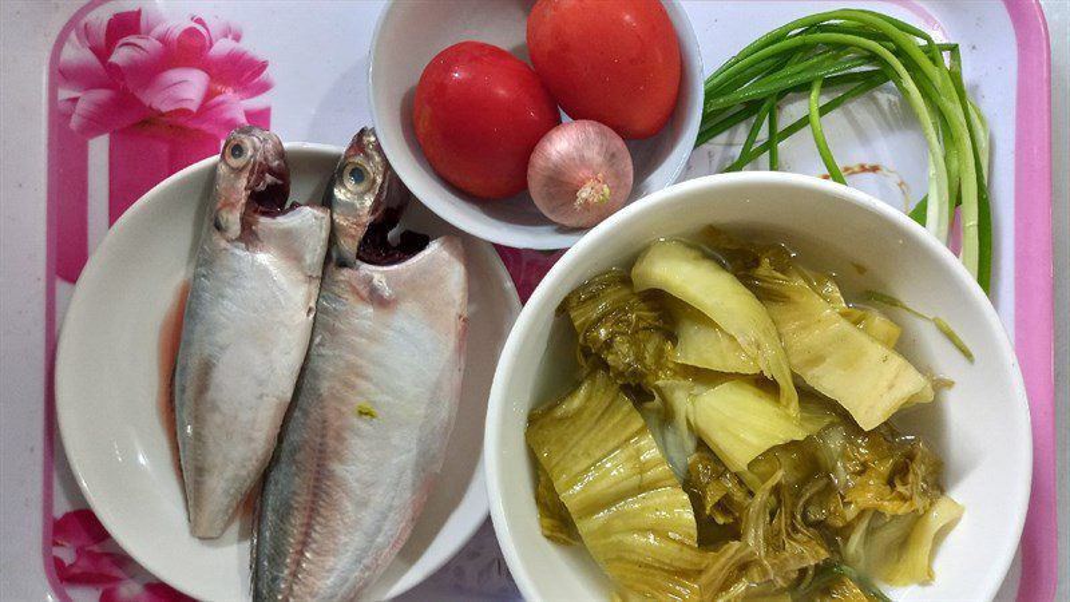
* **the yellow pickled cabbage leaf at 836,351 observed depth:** 503 mm
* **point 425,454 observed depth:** 567 mm
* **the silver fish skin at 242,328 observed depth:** 563 mm
